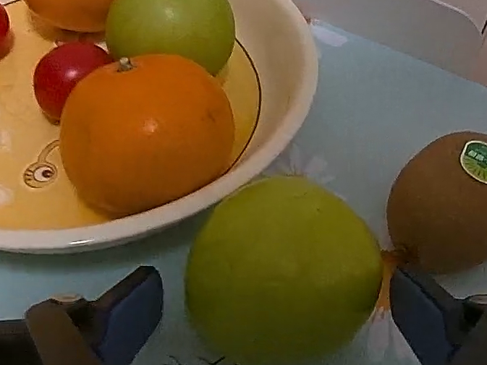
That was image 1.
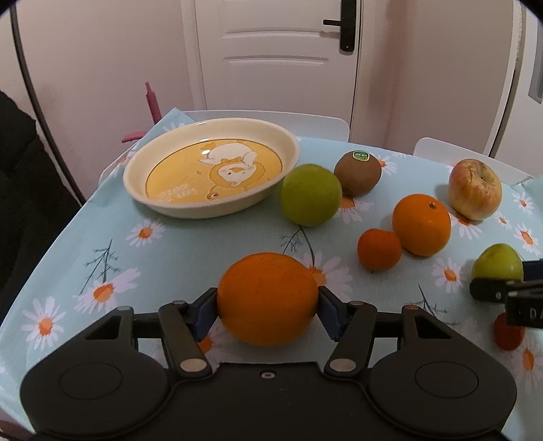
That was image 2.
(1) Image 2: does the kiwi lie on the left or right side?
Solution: right
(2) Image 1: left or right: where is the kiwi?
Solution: right
